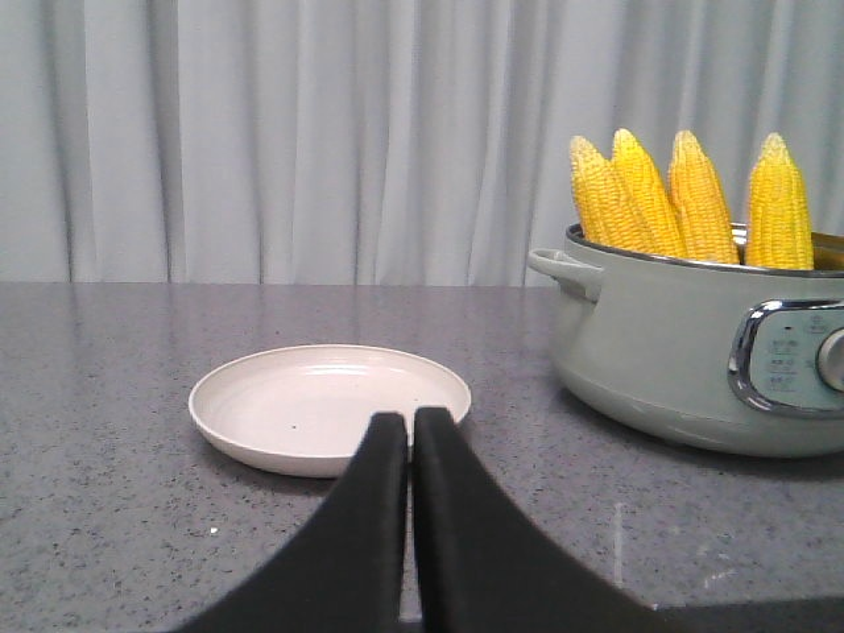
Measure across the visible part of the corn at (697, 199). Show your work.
Real size ≈ 4.3 cm
Endpoints: (674, 206), (723, 193)
Size in the image = √((723 − 674)² + (206 − 193)²) = 51 px
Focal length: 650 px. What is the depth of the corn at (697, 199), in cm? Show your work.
Depth = focal length × real size ÷ size in the image = 650 × 4.3 ÷ 51 = 54.8 cm
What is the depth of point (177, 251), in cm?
87.9
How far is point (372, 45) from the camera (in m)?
0.850
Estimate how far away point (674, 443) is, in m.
0.468
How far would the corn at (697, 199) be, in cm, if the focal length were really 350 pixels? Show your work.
Depth = focal length × real size ÷ size in the image = 350 × 4.3 ÷ 51 = 29.5 cm
